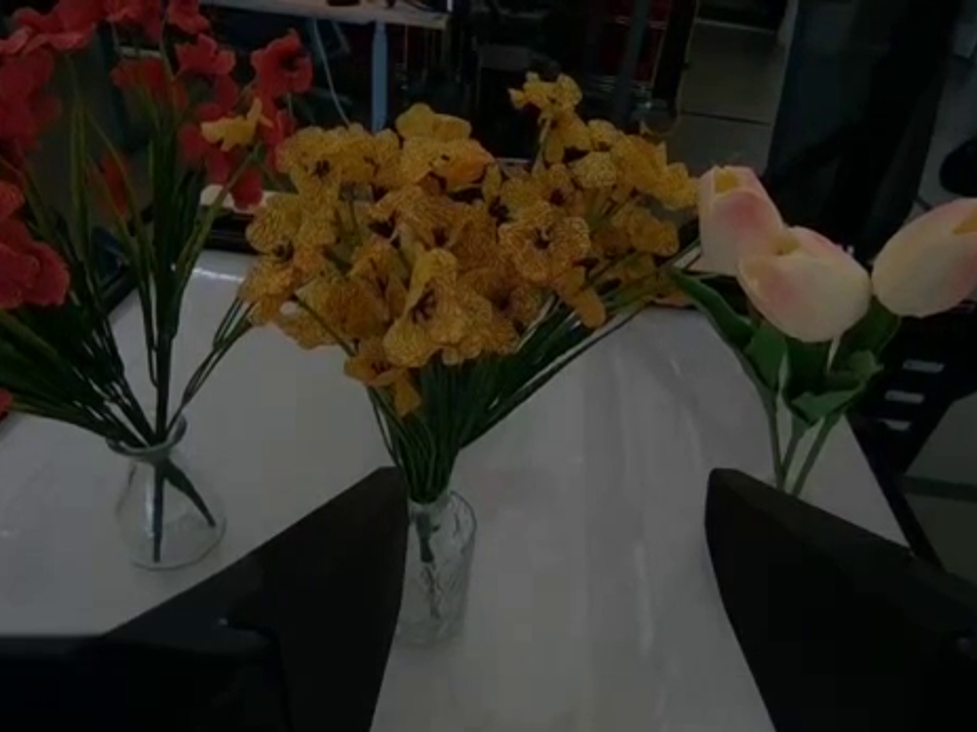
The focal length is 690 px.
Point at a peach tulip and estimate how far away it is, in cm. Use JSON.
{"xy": [931, 264], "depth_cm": 22.5}
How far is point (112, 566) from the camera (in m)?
0.444
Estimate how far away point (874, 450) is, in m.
0.617
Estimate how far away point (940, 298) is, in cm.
23.3
